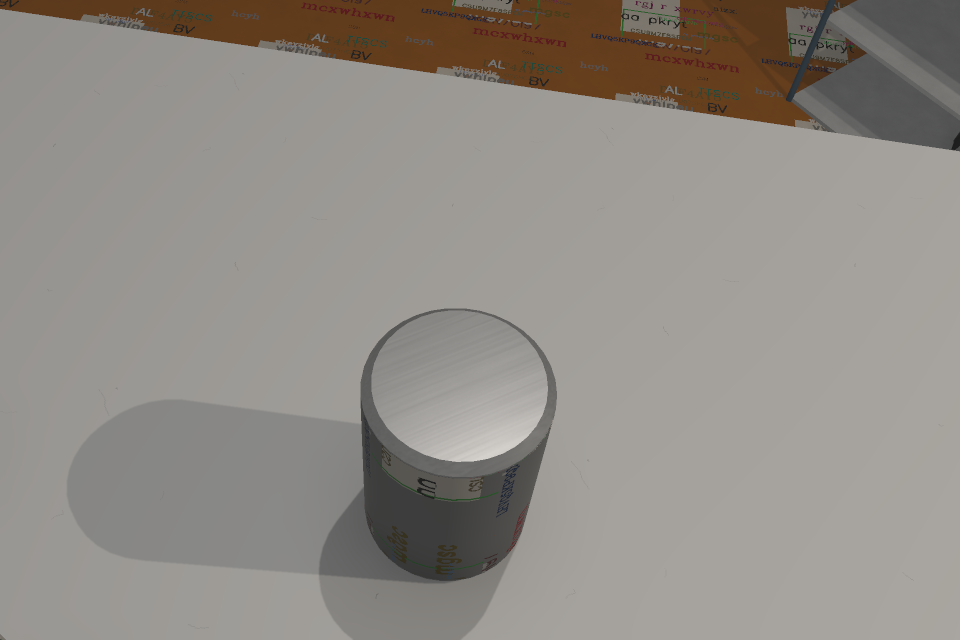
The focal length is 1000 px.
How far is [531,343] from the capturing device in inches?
15.15

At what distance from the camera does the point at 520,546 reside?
17.83 inches

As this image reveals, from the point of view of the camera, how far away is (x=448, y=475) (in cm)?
35.3

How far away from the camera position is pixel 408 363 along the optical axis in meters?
0.374

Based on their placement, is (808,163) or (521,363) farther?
(808,163)

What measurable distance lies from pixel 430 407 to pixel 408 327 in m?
0.036

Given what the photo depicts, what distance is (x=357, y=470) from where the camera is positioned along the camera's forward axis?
468mm

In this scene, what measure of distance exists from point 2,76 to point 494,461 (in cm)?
42.9

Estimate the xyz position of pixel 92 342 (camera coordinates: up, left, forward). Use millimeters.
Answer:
(-11, 193, 497)

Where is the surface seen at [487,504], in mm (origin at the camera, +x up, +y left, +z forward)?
(-70, -3, 377)

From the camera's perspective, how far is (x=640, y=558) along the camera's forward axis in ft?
1.489

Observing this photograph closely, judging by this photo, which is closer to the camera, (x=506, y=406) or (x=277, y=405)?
(x=506, y=406)

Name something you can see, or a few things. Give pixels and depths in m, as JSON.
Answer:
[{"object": "can", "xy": [453, 440], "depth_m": 0.357}]

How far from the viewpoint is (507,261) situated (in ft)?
1.797

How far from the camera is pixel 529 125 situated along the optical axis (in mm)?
610

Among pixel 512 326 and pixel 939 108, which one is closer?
pixel 512 326

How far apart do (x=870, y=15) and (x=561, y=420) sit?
5.278 ft

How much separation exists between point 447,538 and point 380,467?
1.79 inches
